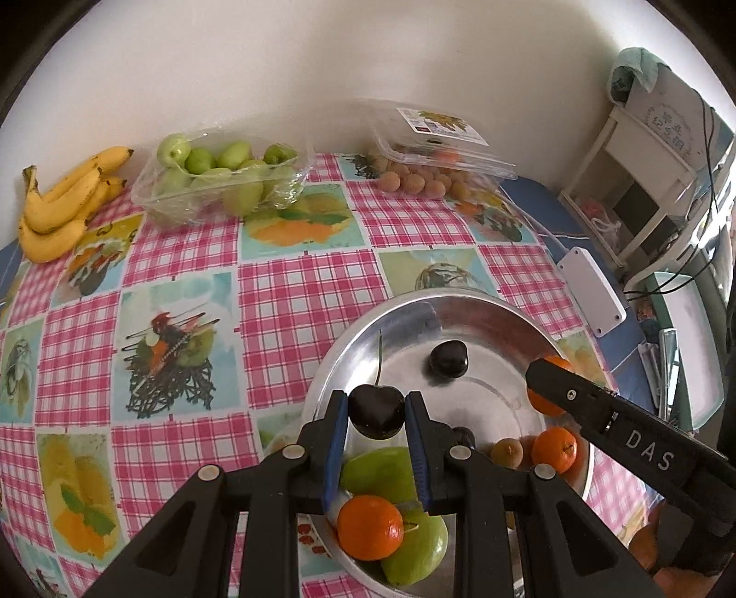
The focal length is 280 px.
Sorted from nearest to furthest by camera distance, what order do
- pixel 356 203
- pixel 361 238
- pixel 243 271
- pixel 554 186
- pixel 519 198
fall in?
pixel 243 271 → pixel 361 238 → pixel 356 203 → pixel 519 198 → pixel 554 186

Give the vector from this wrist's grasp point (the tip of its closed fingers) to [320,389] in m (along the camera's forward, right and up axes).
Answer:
(0.023, -0.029, -0.002)

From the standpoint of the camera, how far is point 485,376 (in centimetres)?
21.5

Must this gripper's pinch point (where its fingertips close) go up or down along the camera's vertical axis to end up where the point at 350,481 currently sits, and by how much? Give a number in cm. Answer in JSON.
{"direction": "down", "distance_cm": 5.4}

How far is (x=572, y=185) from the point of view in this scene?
452 millimetres

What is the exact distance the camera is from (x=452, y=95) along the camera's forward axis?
0.973ft

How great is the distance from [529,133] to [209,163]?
507 millimetres

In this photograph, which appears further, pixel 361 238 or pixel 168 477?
pixel 361 238

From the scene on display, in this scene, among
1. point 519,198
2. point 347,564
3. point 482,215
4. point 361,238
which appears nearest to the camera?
point 347,564

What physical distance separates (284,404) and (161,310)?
0.429 ft

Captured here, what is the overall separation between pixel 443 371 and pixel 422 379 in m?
0.02

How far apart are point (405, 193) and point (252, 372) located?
0.26 m

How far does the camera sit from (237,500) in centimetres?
6.2

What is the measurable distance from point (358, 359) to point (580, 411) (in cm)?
13.3

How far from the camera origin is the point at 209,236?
0.738ft

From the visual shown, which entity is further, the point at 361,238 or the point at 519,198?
the point at 519,198

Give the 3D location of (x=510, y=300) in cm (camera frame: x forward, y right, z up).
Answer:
(26.4, 14.1, 2.4)

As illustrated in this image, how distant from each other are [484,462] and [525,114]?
0.52 meters

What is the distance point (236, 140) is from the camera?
253 millimetres

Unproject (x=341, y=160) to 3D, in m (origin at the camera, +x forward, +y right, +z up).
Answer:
(0.330, -0.042, 0.218)

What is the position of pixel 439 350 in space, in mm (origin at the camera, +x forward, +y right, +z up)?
(200, 48, -19)

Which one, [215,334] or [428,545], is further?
[215,334]

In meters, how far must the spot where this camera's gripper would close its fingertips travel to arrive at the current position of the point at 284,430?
0.08

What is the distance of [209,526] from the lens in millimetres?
46

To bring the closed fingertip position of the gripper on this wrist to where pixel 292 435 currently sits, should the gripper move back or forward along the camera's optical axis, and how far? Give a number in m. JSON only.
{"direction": "forward", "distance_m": 0.036}

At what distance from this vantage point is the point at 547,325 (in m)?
0.26

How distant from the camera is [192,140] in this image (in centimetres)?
21.4
